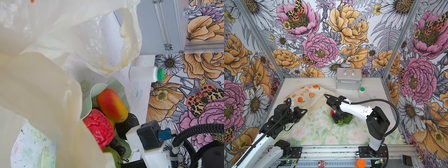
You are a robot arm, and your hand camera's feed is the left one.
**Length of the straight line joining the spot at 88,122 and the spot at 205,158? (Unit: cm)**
16.8cm

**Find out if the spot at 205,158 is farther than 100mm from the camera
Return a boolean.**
true

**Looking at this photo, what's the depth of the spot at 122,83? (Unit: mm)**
577mm

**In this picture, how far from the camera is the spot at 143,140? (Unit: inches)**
10.3in

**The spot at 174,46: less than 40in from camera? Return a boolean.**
true

